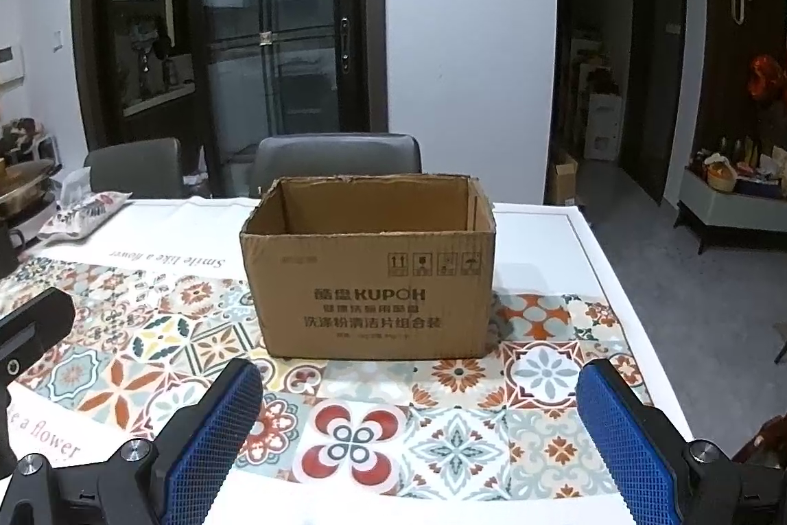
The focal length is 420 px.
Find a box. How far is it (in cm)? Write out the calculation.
Position in the image: (357, 267)
Endpoints: (245, 267), (492, 267)
Size in the image = 492 − 245 = 247 px
Physical size ≈ 22.9 cm
Distance from the camera = focal length × physical size / size in the image = 420 × 22.9 / 247 = 38.9 cm
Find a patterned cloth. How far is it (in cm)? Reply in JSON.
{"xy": [490, 425], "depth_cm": 35.6}
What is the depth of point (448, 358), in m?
0.43
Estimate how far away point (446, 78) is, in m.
1.42
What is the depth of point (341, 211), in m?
0.51
